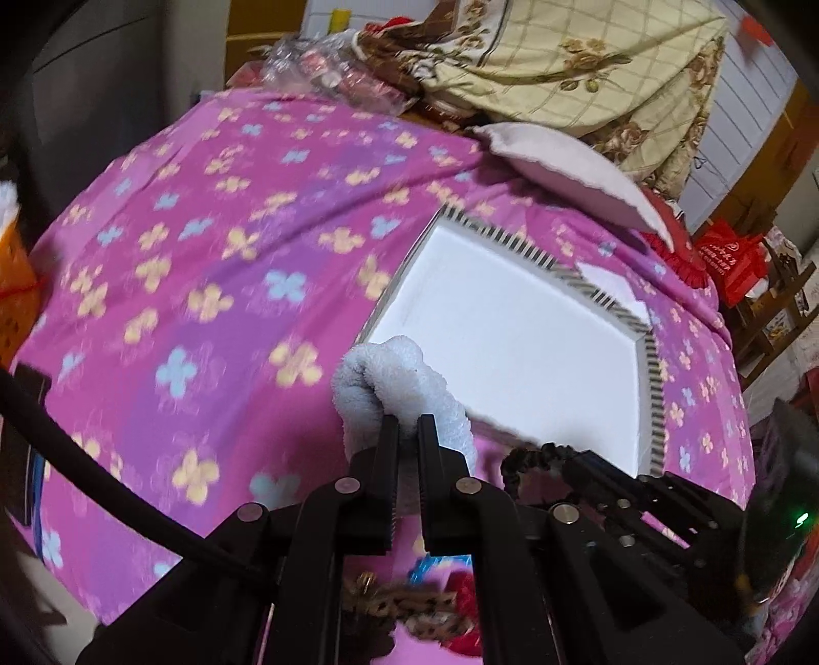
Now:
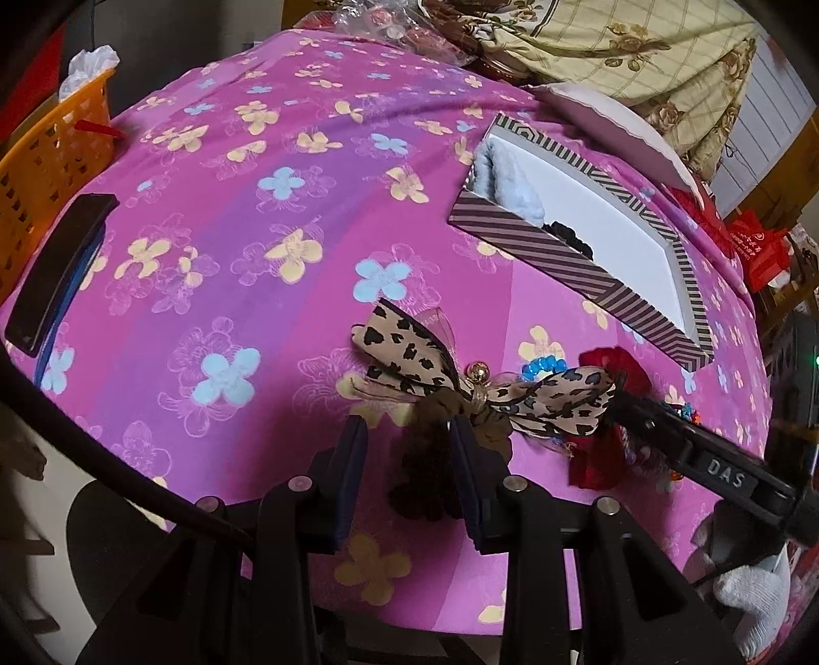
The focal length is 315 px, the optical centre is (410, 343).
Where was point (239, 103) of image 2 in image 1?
[145, 228]
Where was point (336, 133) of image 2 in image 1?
[229, 280]
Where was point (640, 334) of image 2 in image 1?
hidden
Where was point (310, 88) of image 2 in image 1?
[215, 195]
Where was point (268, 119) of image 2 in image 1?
[161, 271]
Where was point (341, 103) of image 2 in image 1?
[235, 231]
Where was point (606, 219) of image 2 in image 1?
[550, 319]
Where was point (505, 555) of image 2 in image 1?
out of view
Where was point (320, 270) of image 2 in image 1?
[220, 490]
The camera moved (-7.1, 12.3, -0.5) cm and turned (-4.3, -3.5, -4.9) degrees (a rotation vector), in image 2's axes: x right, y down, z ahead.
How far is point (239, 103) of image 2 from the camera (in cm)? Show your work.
Match in image 1: (145, 228)
Lens distortion: too large to triangulate
Estimated depth ~ 27.1 cm
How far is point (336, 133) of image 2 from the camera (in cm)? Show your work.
Match in image 1: (229, 280)
Lens distortion: too large to triangulate
Estimated depth ~ 26.1 cm
